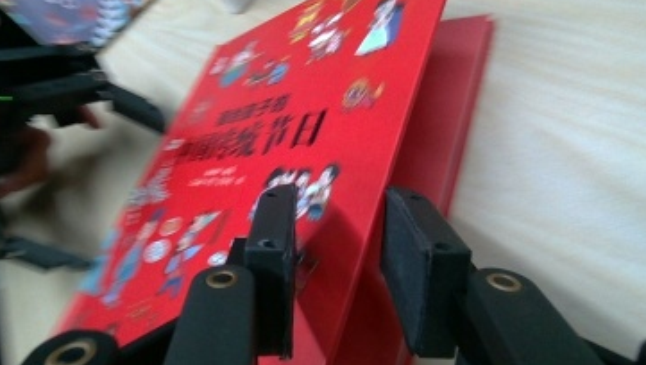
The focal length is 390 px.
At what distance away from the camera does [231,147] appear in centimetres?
18.1

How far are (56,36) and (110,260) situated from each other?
293mm

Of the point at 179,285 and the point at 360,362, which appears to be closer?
the point at 360,362

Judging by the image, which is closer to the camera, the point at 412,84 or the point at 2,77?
the point at 412,84

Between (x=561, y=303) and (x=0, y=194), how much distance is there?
322 millimetres

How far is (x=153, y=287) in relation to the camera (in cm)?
15.8

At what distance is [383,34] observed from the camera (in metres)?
0.144

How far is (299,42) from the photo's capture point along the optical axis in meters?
0.194

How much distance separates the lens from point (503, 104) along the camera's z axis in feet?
0.524

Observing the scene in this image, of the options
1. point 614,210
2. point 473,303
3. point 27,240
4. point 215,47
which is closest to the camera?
point 473,303

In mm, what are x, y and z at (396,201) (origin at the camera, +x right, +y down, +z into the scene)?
(16, 4, 89)

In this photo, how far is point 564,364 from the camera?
50mm

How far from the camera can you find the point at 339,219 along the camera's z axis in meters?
0.097

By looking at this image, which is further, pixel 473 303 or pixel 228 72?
pixel 228 72

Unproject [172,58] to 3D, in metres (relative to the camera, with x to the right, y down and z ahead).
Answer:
(-0.118, -0.097, 0.299)

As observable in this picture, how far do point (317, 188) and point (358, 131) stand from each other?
21 mm

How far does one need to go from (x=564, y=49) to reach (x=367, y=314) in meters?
0.133

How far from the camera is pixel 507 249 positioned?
0.132 meters

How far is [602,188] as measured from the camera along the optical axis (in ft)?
0.427

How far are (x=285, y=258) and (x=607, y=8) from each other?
0.173m

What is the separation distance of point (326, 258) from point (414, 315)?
2.5cm

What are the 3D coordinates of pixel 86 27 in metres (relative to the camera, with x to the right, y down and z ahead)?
(-0.234, -0.153, 0.372)

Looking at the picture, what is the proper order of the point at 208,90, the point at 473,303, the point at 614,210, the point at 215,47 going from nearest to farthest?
the point at 473,303 → the point at 614,210 → the point at 208,90 → the point at 215,47
